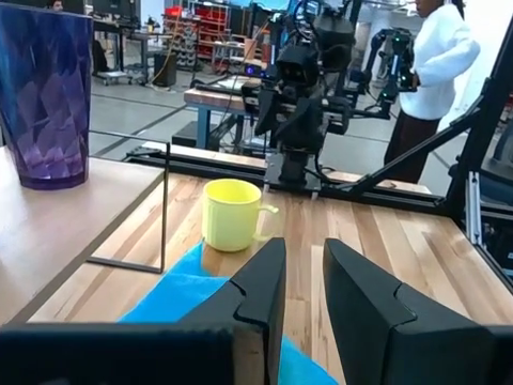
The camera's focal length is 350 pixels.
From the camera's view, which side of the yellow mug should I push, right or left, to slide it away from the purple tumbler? left
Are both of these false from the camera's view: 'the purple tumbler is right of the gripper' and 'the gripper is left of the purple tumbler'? yes
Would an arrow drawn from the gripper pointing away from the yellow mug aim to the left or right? right
